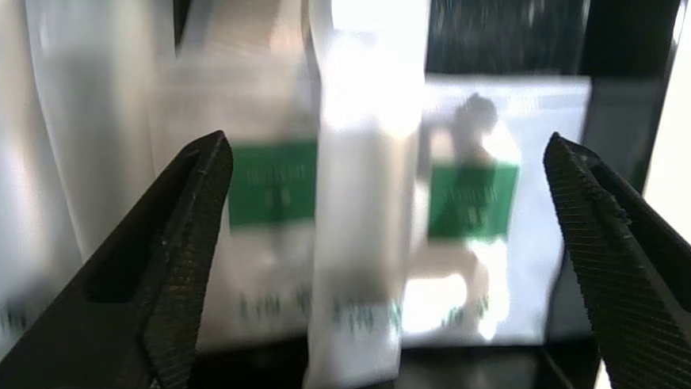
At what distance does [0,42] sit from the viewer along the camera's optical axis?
12.9cm

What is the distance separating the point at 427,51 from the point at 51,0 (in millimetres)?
101

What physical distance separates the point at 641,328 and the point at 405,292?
10.0 centimetres

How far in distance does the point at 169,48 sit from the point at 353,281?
88 millimetres

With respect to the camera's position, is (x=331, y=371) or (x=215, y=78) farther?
(x=331, y=371)

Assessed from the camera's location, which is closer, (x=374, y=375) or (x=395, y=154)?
(x=395, y=154)

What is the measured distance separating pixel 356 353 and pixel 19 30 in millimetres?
135

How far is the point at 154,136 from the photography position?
5.51 inches

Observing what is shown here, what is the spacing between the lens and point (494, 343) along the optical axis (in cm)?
19.1

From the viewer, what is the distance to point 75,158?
0.459 feet

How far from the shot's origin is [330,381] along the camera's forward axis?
0.574ft

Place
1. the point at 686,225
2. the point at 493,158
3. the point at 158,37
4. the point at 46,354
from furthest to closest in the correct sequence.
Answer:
the point at 686,225, the point at 493,158, the point at 158,37, the point at 46,354

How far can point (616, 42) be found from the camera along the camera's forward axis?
14.8cm

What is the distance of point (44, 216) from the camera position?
147 millimetres

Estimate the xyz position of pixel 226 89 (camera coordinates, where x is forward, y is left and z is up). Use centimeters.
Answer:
(14.1, 3.3, 2.9)

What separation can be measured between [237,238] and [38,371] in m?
0.09

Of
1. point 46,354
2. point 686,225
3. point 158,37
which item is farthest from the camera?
point 686,225

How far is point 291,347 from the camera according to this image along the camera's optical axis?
17.7 cm

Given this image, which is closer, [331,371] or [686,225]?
[331,371]

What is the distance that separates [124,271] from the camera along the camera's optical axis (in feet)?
0.26

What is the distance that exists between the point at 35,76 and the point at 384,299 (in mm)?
120

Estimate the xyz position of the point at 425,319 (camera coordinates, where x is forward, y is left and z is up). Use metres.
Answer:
(0.183, -0.028, -0.044)

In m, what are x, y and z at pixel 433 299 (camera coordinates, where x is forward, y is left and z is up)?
(0.180, -0.030, -0.036)
